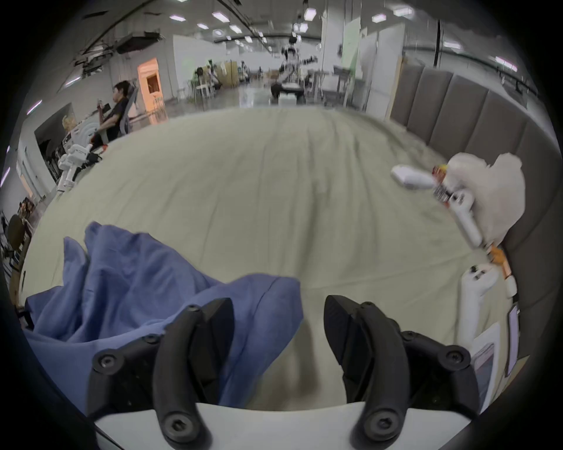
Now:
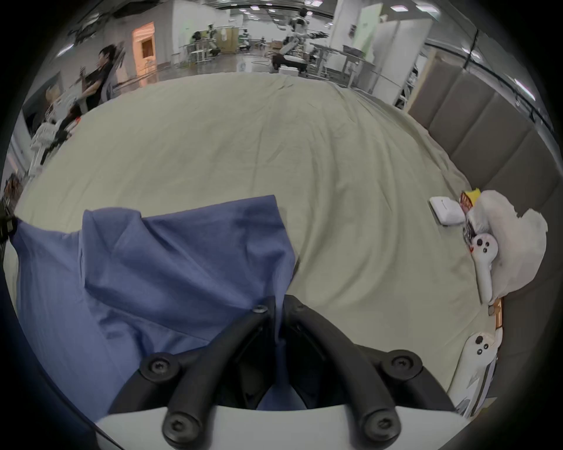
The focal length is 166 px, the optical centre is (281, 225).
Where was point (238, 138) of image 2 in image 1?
[253, 150]
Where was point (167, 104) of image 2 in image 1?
[196, 133]
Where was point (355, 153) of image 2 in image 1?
[329, 150]
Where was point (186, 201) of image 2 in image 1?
[227, 181]
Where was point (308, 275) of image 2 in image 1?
[296, 205]
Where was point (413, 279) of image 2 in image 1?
[375, 211]
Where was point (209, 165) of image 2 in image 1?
[237, 164]
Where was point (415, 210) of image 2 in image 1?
[377, 176]
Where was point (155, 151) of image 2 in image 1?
[199, 160]
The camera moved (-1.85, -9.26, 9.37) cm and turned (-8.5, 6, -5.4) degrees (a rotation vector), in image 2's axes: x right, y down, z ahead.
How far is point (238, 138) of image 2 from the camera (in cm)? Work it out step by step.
Match in image 1: (253, 150)
Lens distortion: too large to triangulate
Depth ≈ 18.4 cm
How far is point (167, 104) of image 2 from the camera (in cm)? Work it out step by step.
Match in image 1: (196, 133)
Lens distortion: too large to triangulate
Depth ≈ 23.5 cm
